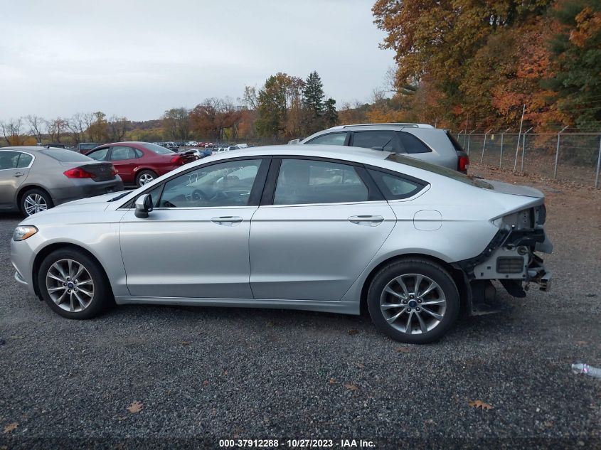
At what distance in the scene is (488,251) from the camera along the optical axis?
137 inches

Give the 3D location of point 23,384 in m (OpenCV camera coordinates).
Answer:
(-1.92, 1.11, 3.22)

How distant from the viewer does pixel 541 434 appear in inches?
102

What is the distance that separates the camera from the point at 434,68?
2989 centimetres

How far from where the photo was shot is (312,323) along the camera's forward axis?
13.8 ft

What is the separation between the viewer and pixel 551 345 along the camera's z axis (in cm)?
365

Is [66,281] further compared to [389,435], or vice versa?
[66,281]

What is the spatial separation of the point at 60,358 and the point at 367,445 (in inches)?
97.0

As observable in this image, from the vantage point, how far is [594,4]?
1770 centimetres

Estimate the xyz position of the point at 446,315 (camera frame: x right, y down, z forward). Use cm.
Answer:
(113, 70, 358)

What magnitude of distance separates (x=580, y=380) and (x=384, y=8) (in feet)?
107

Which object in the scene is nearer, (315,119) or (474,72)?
(474,72)

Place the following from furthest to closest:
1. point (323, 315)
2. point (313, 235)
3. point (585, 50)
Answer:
point (585, 50) → point (323, 315) → point (313, 235)

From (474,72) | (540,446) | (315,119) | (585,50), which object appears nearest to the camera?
(540,446)

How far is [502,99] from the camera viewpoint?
26.7 m

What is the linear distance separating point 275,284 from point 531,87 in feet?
85.5

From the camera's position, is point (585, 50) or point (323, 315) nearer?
point (323, 315)

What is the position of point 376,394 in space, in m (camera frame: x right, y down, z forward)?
(0.50, 1.11, 3.03)

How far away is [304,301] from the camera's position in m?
3.88

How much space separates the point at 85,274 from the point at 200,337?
4.14ft

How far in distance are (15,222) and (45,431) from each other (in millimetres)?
7594

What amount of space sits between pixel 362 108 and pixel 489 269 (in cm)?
7643

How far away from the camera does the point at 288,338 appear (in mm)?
3883
